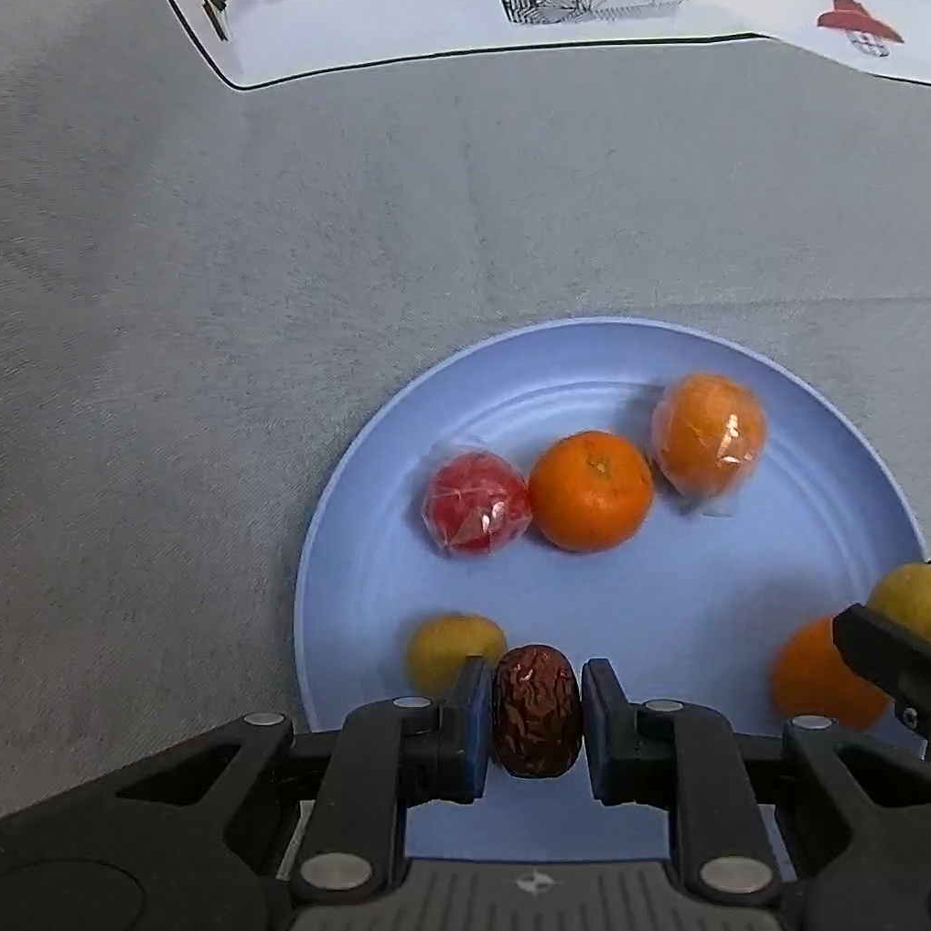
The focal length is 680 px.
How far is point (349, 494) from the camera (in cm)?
19.2
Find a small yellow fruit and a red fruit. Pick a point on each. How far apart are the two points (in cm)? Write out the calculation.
Small yellow fruit: pixel (431, 643), depth ≈ 17.7 cm
Red fruit: pixel (476, 503), depth ≈ 19.1 cm
Gap in the image plane ≈ 3.9 cm
Depth gap = 19.1 − 17.7 = 1.4 cm
Total distance = √(gap in the image plane² + depth gap²) = √(3.9² + 1.4²) = 4.1 cm
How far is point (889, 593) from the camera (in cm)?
15.9
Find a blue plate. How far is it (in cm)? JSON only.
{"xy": [690, 606], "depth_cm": 20.5}
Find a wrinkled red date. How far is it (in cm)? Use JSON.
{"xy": [538, 697], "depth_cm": 13.0}
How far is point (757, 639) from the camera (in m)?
0.202
